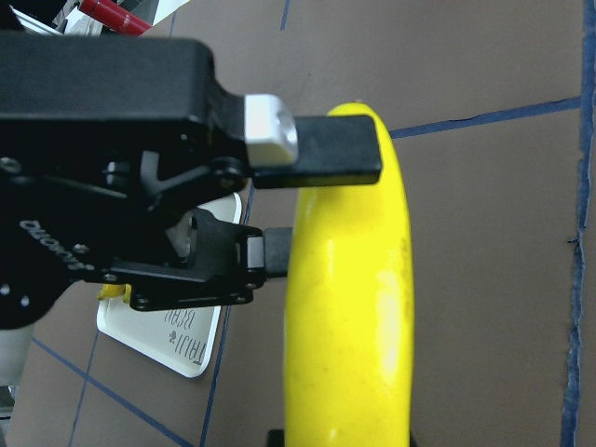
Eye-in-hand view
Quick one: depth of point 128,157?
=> Around 106 millimetres.
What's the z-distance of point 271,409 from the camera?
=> Around 481 millimetres.
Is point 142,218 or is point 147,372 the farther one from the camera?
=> Point 147,372.
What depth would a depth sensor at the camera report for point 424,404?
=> Around 363 millimetres.
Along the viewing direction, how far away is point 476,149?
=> Around 387 millimetres.
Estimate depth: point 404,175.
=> Around 434 millimetres.
